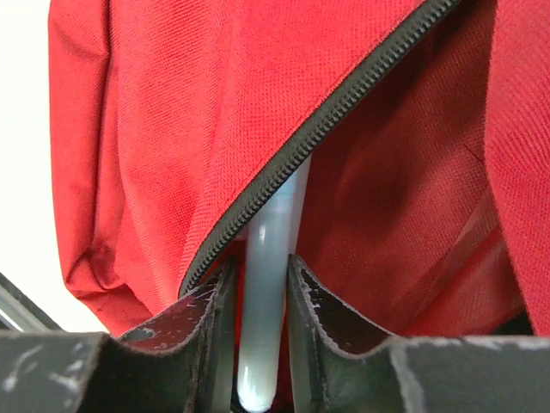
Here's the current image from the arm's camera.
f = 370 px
the point at (183, 190) or the pale stick at pixel (269, 285) farther away:
point at (183, 190)
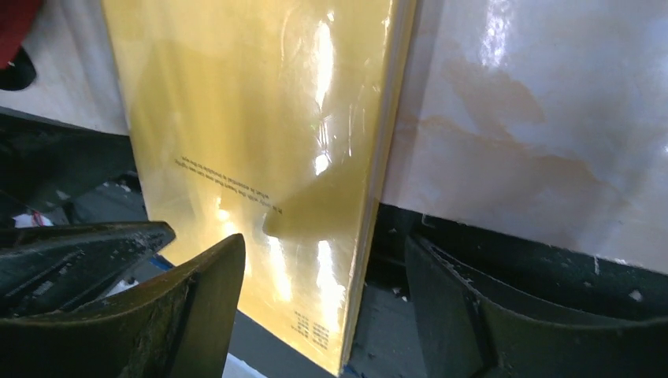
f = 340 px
the book at pixel (260, 134) or the point at (550, 120) farther away:
book at pixel (260, 134)
